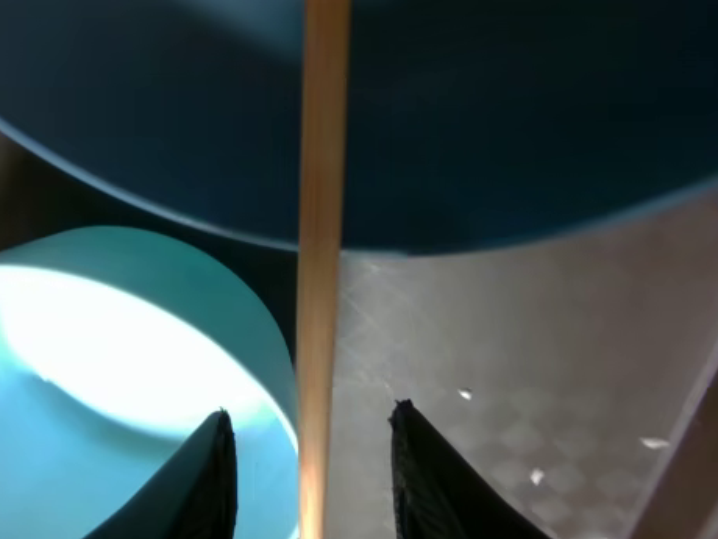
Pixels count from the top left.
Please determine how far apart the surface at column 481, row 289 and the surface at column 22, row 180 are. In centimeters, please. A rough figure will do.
The surface at column 481, row 289 and the surface at column 22, row 180 are 14cm apart.
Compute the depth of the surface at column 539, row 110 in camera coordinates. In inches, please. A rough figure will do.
The surface at column 539, row 110 appears at a camera distance of 4in.
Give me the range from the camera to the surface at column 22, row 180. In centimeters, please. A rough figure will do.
The distance from the camera to the surface at column 22, row 180 is 14cm.
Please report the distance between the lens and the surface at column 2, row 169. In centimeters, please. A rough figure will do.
The camera sees the surface at column 2, row 169 at a depth of 13cm.
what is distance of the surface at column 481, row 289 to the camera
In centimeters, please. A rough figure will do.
From the viewpoint of this photo, the surface at column 481, row 289 is 15cm away.
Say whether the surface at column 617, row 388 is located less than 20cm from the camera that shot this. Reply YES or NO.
YES.
